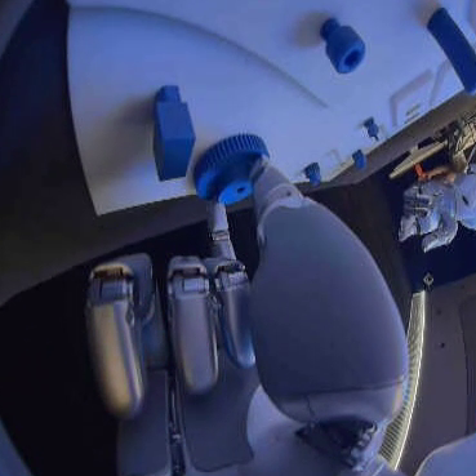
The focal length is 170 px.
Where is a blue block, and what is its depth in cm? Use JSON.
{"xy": [173, 133], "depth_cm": 5.1}
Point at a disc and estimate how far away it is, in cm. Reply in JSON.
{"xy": [231, 167], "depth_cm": 12.0}
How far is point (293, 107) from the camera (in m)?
0.105
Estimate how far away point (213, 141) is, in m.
0.103
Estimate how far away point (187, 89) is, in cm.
6.2
